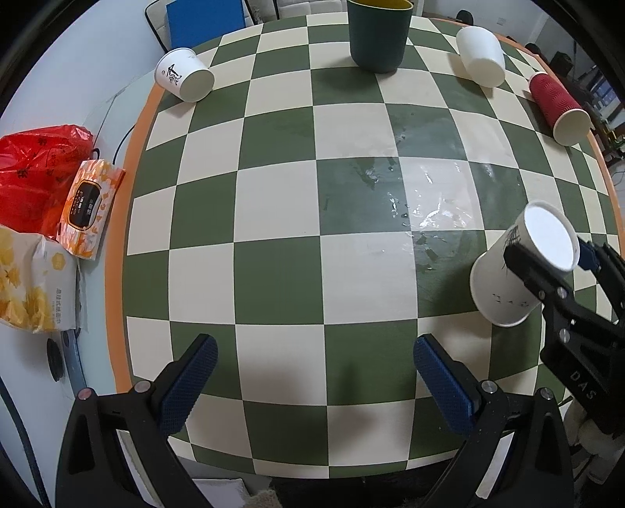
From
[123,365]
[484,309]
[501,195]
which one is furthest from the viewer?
[123,365]

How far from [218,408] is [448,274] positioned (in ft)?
0.84

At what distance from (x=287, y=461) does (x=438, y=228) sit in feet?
0.89

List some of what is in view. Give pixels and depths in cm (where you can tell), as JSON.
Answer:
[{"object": "round checkered table", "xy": [281, 250], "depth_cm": 20.9}, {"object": "red plastic bag", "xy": [35, 172]}, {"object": "yellow snack bag", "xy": [27, 281]}, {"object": "orange wipes pack", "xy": [90, 211]}]

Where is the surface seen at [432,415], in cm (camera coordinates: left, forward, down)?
(-11.1, 17.4, 14.1)

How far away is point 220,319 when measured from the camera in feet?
0.69

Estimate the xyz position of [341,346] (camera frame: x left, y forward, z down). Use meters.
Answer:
(-0.023, 0.193, 0.068)

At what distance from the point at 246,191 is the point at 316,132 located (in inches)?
3.69

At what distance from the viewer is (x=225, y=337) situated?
0.676ft

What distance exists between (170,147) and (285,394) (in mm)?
318

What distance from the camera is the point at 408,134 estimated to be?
20.8 centimetres

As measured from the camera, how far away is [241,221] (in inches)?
8.54

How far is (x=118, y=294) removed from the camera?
0.23 meters

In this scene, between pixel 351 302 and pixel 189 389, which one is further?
pixel 351 302

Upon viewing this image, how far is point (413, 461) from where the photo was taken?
168 mm

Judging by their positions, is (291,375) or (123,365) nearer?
(291,375)

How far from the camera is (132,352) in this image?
8.59 inches

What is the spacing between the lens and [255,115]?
0.760 feet
